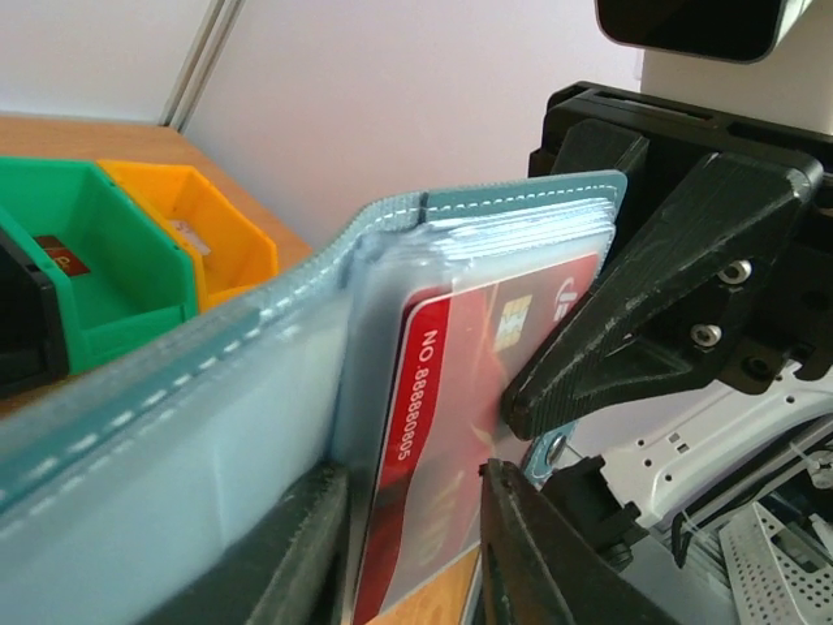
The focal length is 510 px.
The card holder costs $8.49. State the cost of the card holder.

The card holder costs $8.49.

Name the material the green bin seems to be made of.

Plastic

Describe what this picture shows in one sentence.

A black robotic gripper holds a pale blue card holder with clear sleeves and a red and silver card inside, with colored bins on a surface in the background.

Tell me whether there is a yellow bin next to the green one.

Yes, there is.

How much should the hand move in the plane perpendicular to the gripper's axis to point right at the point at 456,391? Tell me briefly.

Shift 0.7 cm to the right and 2.0 cm up.

